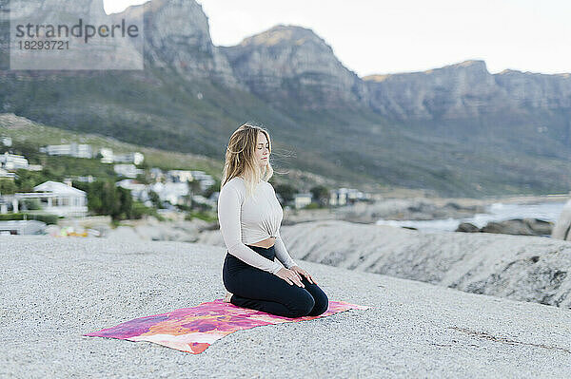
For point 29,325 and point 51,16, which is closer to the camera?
point 29,325

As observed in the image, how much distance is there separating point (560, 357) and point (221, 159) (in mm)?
43282

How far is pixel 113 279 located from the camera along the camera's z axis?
570 centimetres

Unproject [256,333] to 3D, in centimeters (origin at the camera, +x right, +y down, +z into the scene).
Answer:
(-19, 92, 350)

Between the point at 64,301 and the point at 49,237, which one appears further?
the point at 49,237

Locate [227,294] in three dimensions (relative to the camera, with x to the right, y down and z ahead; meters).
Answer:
(-0.45, 0.82, 4.27)

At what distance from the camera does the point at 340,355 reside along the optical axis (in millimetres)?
3156

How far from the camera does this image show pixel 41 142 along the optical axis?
100 feet

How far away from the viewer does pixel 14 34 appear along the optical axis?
138ft

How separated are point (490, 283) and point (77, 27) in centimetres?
5150

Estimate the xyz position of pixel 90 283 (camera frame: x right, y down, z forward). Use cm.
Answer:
(-196, 95, 554)

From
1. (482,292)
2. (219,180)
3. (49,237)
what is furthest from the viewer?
(219,180)

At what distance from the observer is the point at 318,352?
10.5 feet

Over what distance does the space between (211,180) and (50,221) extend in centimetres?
1880

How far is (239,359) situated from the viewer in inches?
121

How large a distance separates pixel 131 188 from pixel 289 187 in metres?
11.9

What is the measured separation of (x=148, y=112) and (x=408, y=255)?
144 ft

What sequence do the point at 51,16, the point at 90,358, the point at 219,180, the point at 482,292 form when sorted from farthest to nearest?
the point at 51,16 > the point at 219,180 > the point at 482,292 > the point at 90,358

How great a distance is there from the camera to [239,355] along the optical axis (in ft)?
10.3

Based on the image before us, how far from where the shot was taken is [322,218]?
38000 millimetres

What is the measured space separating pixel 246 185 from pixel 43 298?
2.47 meters

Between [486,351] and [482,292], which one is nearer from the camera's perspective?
[486,351]

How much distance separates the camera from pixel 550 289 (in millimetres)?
6520
